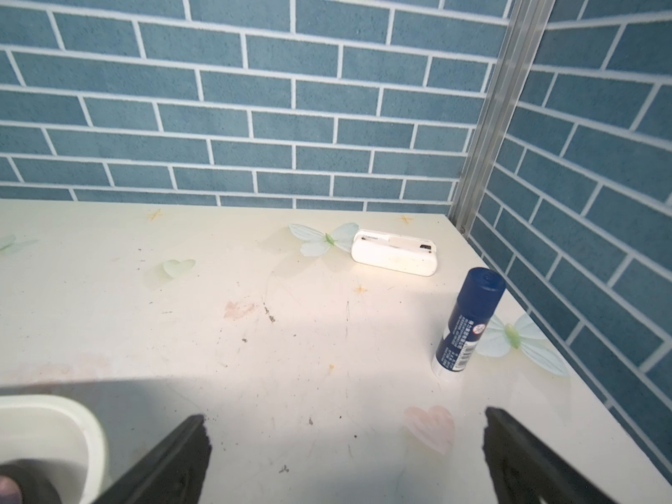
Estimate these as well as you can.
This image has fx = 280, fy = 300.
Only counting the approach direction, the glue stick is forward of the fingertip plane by 10 cm.
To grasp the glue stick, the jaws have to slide right.
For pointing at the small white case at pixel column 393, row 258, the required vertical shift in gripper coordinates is down.
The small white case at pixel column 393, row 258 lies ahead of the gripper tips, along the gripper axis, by 24 cm.
